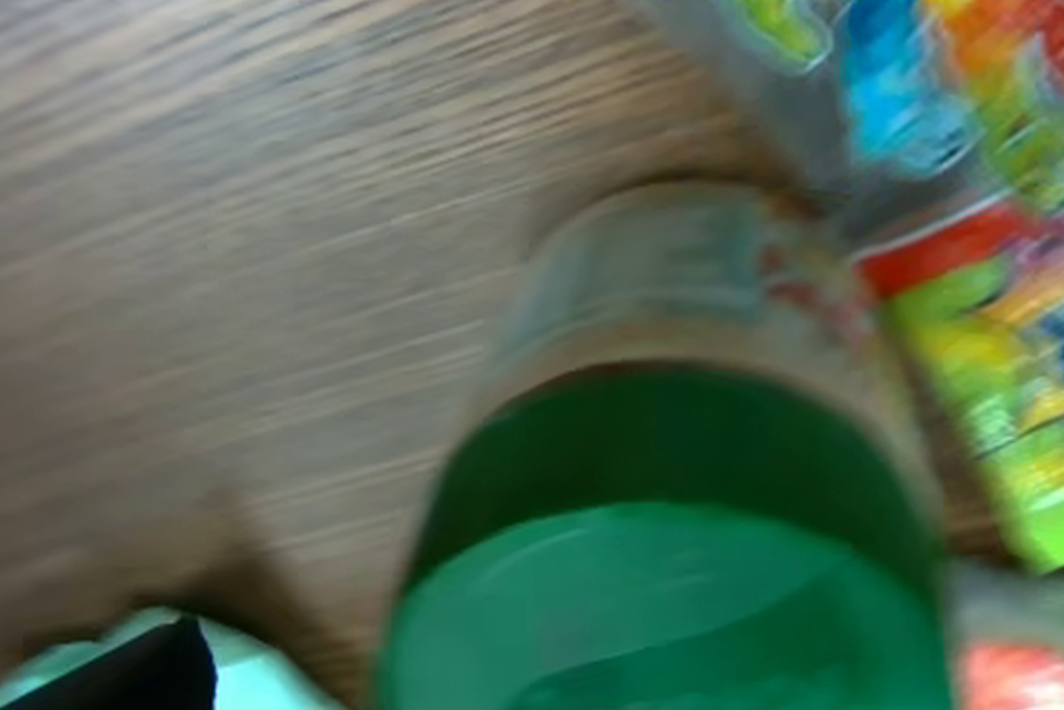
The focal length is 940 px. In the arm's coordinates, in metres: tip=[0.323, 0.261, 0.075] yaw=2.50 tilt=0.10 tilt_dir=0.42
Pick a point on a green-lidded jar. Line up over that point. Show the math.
Green-lidded jar: at (662, 668)
Spot straight below the gripper: (659, 638)
Gap right in the picture ≈ 0.000 m
Gap up in the picture ≈ -0.004 m
Picture right, in the arm's axes = (cos(yaw), sin(yaw)) = (cos(2.50), sin(2.50)) = (-0.801, 0.598)
Picture up, in the arm's axes = (-sin(yaw), cos(yaw)) = (-0.598, -0.801)
Move = gap right × picture right + gap up × picture up = 0.000 × (-0.801, 0.598) + (-0.004) × (-0.598, -0.801) = (0.002, 0.003) m
New position = tip + move = (0.323, 0.261) + (0.002, 0.003) = (0.325, 0.264) m
Length of the move = √(0.002² + 0.003²) = 0.004 m
Lined up to begin with (within 0.02 m)? 0.004 < 0.02, so yes
